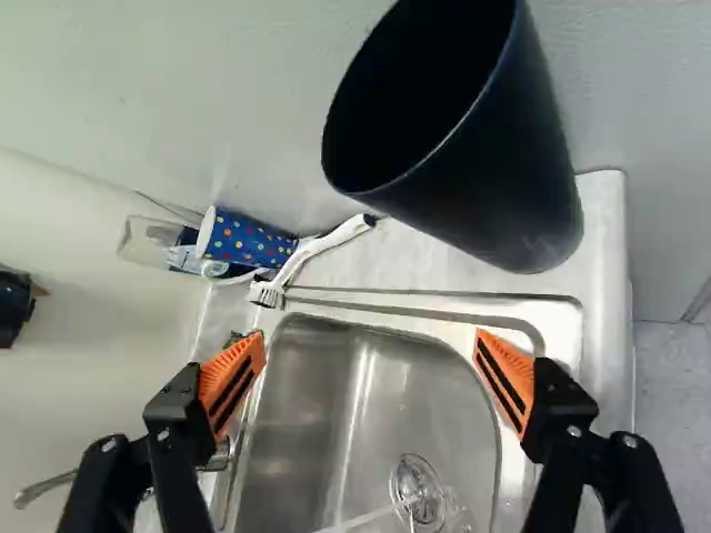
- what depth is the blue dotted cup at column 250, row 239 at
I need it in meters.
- 0.437 m or so.
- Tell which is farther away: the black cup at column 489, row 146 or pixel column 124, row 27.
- Pixel column 124, row 27 is the farther one.
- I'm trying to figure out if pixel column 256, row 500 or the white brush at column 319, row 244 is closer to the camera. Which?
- The white brush at column 319, row 244 is closest.
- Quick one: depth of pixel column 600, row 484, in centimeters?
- Close to 10.4 cm.
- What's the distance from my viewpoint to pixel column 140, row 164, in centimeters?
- That's 32.8 cm.
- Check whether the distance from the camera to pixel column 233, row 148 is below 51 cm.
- Yes.
